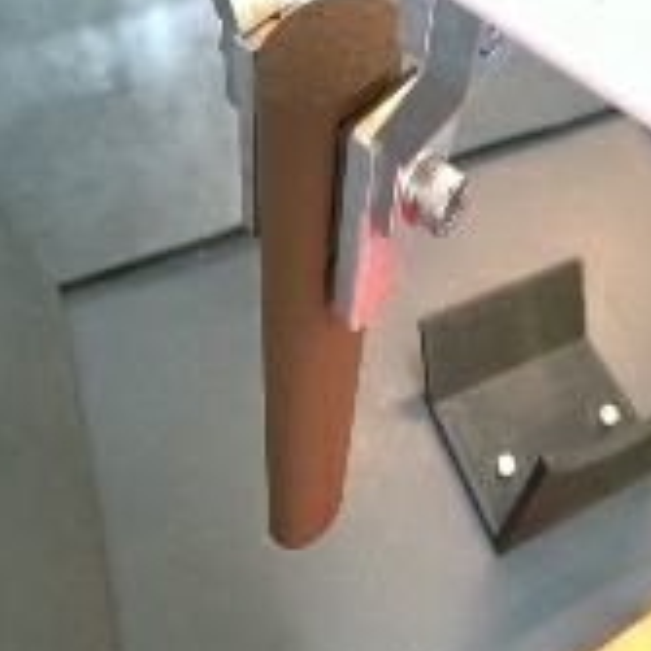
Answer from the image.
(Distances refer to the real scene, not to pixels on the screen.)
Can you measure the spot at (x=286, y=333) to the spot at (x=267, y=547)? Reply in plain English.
Straight-line distance, the spot at (x=286, y=333) to the spot at (x=267, y=547): 19.9 cm.

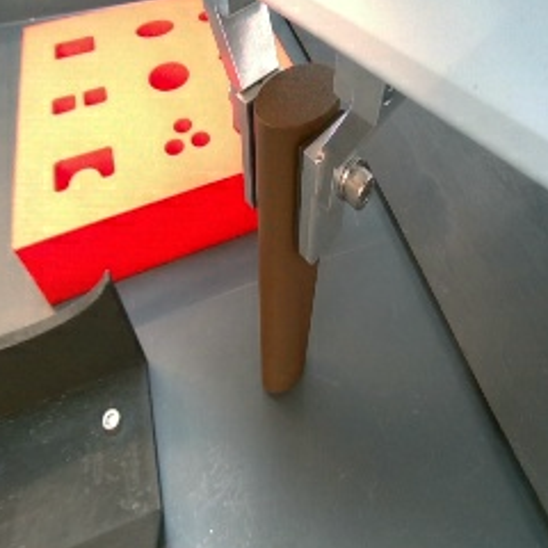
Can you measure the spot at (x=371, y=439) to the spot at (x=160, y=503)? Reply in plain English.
Straight-line distance, the spot at (x=371, y=439) to the spot at (x=160, y=503): 12.8 cm.

